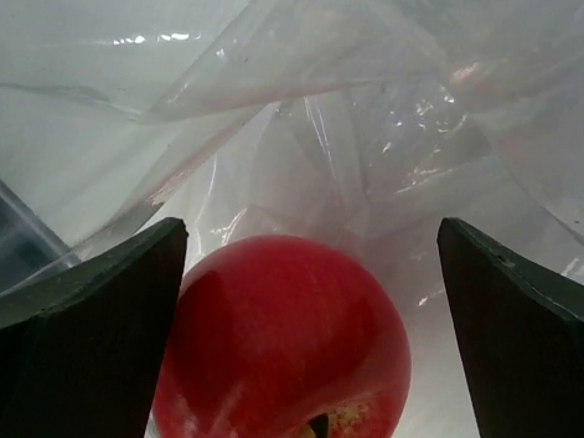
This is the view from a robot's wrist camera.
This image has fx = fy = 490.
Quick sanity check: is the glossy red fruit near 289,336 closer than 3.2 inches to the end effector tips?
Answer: Yes
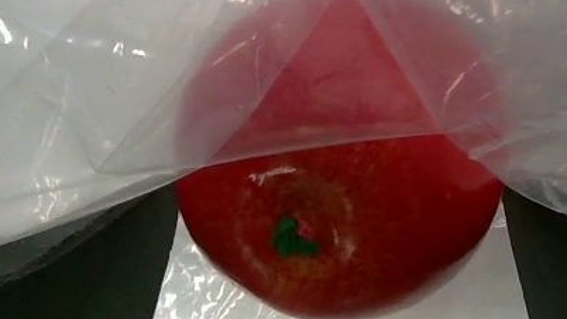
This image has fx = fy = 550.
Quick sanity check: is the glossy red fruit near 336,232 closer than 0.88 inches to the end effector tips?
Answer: No
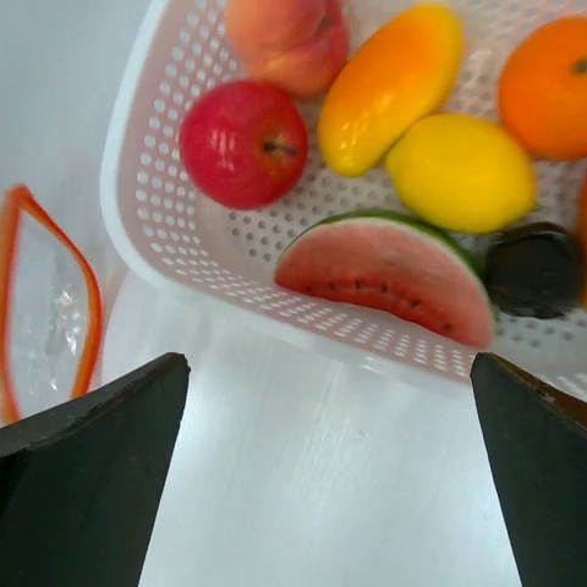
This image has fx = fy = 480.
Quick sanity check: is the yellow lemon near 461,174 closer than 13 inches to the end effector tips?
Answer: Yes
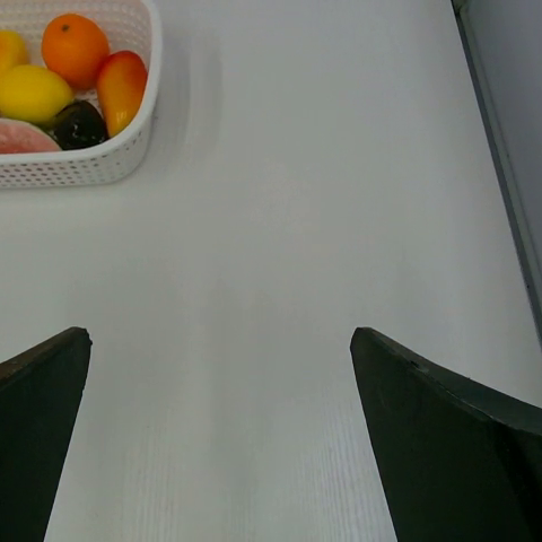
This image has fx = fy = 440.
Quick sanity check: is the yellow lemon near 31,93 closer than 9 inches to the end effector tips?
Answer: No
